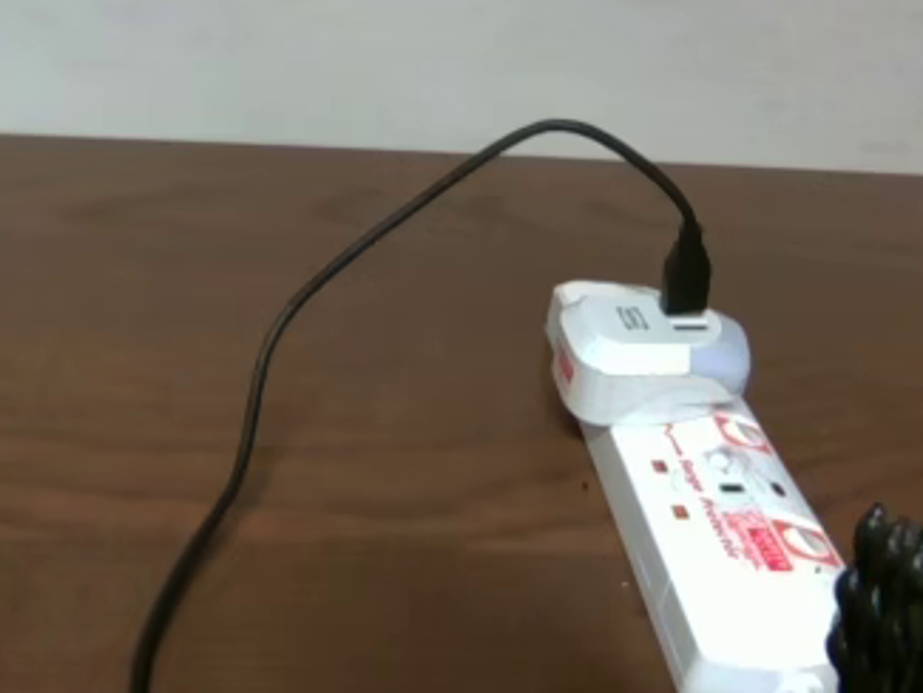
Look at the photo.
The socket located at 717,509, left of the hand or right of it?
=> Right.
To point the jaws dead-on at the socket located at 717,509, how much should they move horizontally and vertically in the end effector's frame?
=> Right by 11.3 cm and down by 11.7 cm.
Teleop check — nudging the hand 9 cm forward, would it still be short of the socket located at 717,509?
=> Yep.
